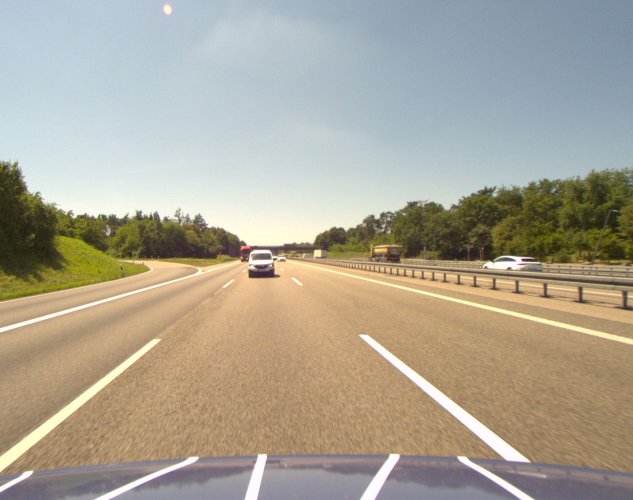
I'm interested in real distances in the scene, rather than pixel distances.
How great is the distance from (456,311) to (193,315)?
7.19 meters

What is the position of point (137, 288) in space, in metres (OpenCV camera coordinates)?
(-9.36, 2.01, 18.97)

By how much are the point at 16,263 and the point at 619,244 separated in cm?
6439

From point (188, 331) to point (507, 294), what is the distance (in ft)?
39.8

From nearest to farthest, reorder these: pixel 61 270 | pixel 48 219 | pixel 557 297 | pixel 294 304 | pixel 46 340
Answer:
pixel 46 340 → pixel 294 304 → pixel 557 297 → pixel 61 270 → pixel 48 219

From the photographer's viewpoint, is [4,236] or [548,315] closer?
[548,315]

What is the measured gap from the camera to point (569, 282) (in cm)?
1160

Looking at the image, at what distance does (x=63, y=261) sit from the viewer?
94.9ft

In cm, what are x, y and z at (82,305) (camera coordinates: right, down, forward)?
(-829, 194, 1259)

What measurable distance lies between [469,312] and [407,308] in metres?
1.57

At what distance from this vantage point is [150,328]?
8537 millimetres

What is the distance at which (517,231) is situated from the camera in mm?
80089

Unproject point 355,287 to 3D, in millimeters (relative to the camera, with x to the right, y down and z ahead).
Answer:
(1632, 1754, 18541)

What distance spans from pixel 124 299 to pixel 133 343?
796 centimetres

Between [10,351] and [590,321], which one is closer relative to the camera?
[10,351]

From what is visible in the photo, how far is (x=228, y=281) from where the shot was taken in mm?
23046

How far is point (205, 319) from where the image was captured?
32.3 ft

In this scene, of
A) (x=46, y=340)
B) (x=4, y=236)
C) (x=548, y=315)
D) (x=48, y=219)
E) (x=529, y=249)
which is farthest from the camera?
(x=529, y=249)

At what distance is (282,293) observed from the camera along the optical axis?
1612 cm

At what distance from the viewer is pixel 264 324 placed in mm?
8934

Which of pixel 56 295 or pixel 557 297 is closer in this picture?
pixel 557 297

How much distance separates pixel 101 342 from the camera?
718 cm

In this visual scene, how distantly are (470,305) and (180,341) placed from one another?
8.71 m
